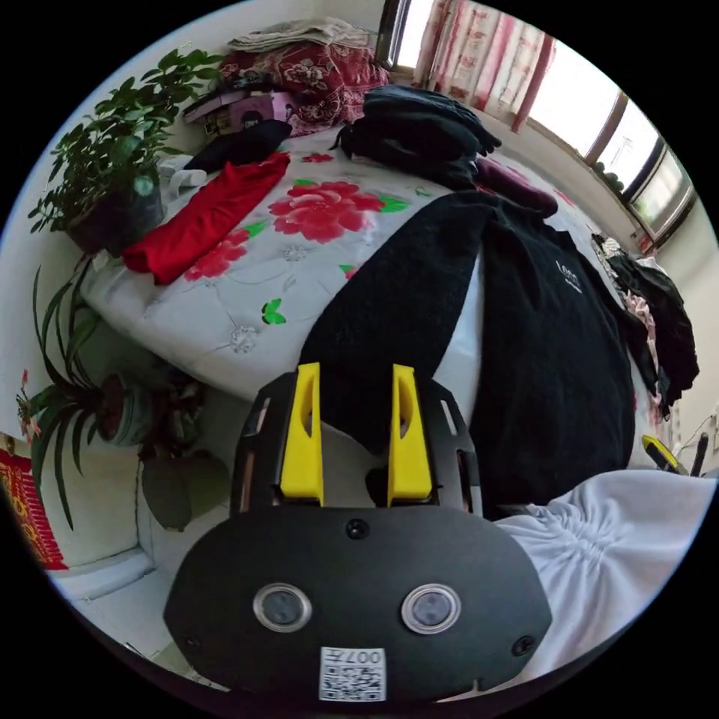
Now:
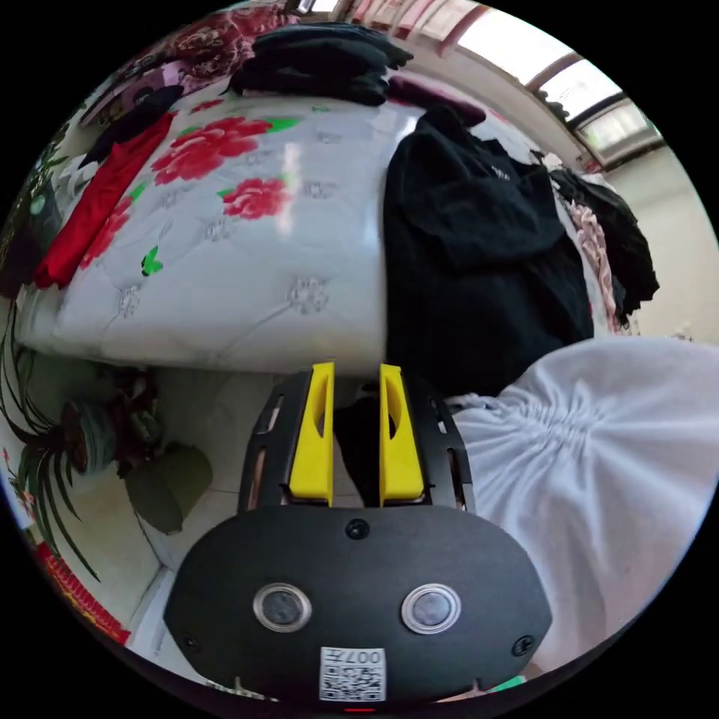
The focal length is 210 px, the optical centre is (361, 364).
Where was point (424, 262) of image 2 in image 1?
[505, 369]
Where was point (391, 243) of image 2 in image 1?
[481, 349]
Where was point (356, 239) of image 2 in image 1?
[455, 340]
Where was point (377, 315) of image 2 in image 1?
[463, 412]
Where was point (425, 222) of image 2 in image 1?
[508, 330]
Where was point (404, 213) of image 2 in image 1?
[493, 321]
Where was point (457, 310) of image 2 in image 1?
[525, 414]
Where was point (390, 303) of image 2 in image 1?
[475, 403]
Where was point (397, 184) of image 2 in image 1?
[489, 290]
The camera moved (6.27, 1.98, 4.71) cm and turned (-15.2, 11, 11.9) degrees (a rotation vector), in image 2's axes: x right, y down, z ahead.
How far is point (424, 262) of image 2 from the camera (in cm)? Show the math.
Match in image 1: (505, 369)
Lens distortion: too large to triangulate
Depth by eye ~ 21.4 cm
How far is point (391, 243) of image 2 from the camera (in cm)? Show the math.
Match in image 1: (481, 349)
Lens distortion: too large to triangulate
Depth by eye ~ 21.6 cm
